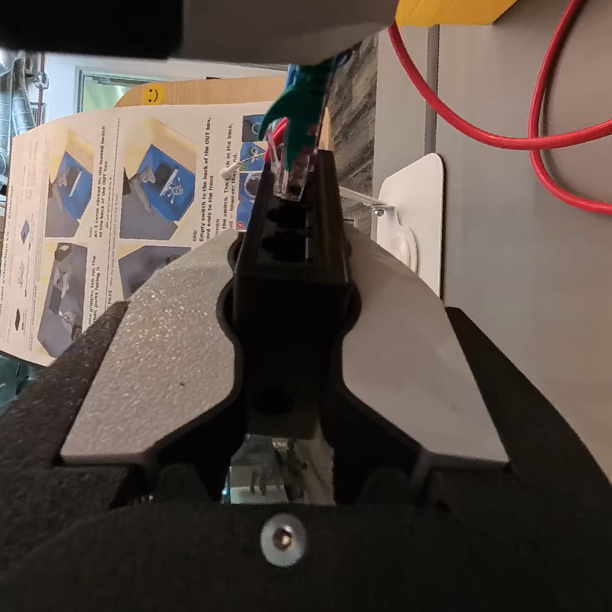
Query: From the black switch located at (290, 277), how far is the spot at (279, 352)?
Result: My estimate is 2.0 cm.
Query: Please give distance of the spot at (347, 113) from the printed sheet located at (102, 220).
Result: About 312.0 cm, straight-line.
Query: What's the depth to the black switch located at (290, 277)?
Result: I'd estimate 7.9 cm.
Query: what is distance of the printed sheet located at (102, 220) to the camera
Result: Approximately 40.4 cm.
Query: The spot at (347, 113) or the spot at (96, 327), farther from camera?
Result: The spot at (347, 113) is farther.
Query: The spot at (172, 180) is how far from the camera?
Result: 38.5 cm.
Query: Does the spot at (452, 205) lie beyond 30 cm of the camera?
Result: Yes.
